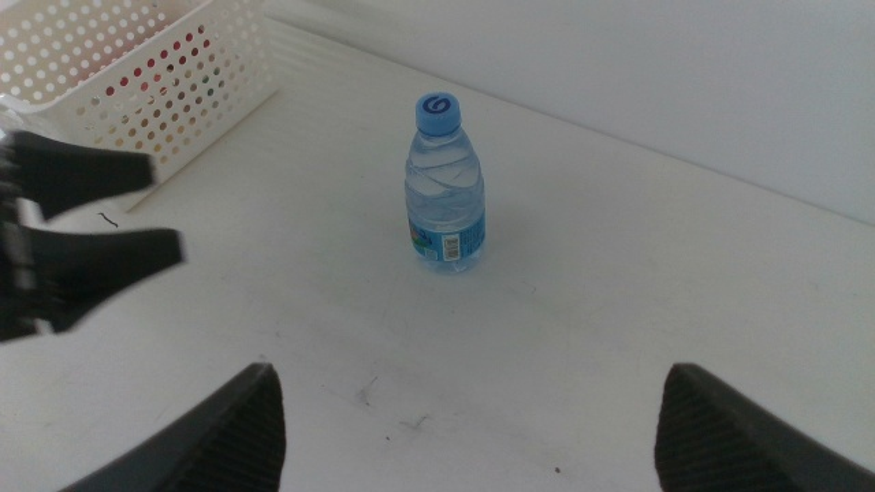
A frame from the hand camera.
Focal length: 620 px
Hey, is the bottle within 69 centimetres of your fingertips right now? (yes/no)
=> yes
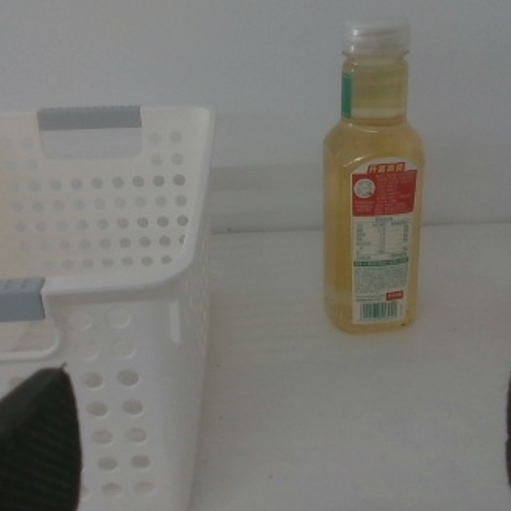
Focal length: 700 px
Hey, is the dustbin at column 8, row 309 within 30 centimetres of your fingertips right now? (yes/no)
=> yes
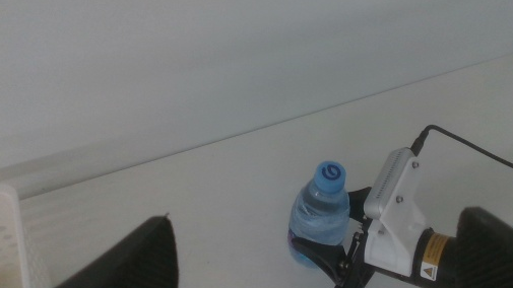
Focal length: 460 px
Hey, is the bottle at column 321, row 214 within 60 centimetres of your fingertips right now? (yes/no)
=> yes
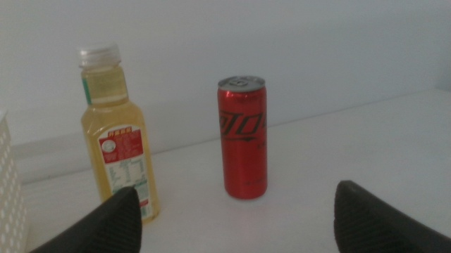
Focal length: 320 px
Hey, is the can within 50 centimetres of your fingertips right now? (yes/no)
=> yes
